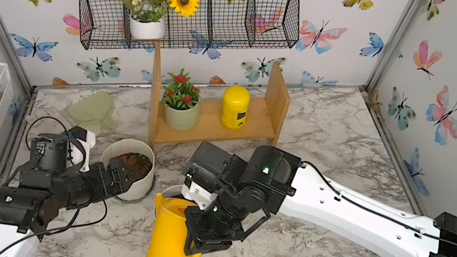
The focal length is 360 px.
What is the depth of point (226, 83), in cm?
126.5
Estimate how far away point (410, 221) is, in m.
0.440
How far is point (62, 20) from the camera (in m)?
1.066
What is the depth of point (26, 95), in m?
1.254
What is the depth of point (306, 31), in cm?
110.8
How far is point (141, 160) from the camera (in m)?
0.956
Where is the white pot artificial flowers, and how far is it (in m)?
(147, 3), 0.968 m
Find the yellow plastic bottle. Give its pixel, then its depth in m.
(236, 99), 0.959 m
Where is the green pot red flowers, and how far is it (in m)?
(181, 98), 0.938 m
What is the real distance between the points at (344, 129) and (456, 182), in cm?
32.2
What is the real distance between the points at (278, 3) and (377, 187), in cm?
57.5
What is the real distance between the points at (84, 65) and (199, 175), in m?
0.799
